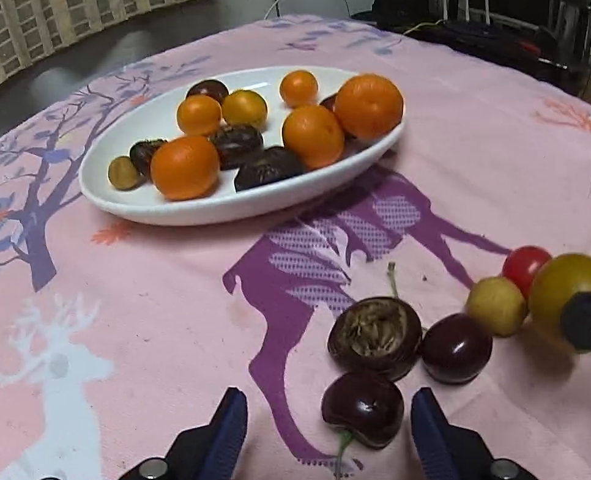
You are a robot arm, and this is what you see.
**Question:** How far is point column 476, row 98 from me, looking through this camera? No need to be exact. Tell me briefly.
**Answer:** Around 34 cm.

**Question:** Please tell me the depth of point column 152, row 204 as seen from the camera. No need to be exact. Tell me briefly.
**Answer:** Roughly 25 cm.

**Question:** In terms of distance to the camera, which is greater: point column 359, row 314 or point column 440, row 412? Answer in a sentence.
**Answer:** Point column 359, row 314 sits farther back.

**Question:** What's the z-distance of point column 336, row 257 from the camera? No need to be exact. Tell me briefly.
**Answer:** 20 cm or so.

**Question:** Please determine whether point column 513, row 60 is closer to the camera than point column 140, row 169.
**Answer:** No.

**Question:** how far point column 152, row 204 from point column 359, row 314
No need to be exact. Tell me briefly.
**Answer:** 17 cm

